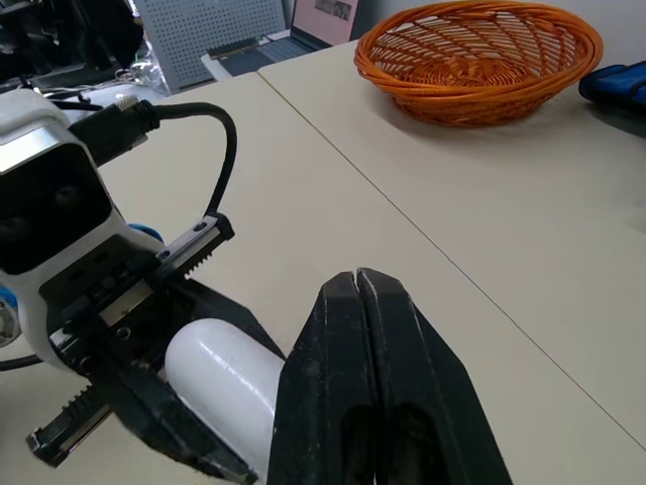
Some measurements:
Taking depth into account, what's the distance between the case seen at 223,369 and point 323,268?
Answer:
24 centimeters
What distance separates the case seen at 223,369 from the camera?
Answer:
10 centimeters
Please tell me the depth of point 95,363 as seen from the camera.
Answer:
13 centimeters
